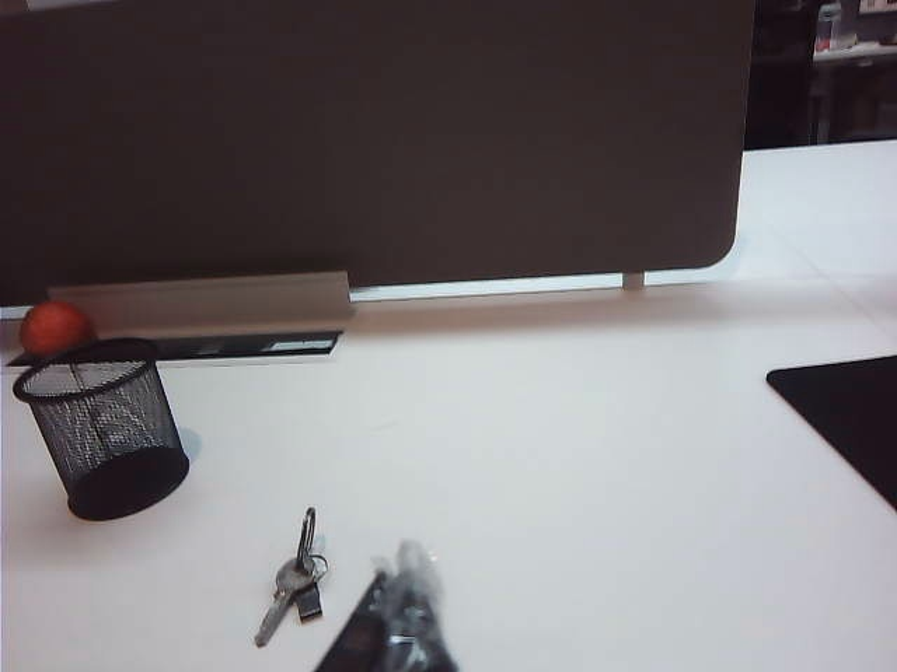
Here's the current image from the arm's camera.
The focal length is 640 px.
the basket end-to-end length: 5.1 in.
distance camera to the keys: 14.6 in.
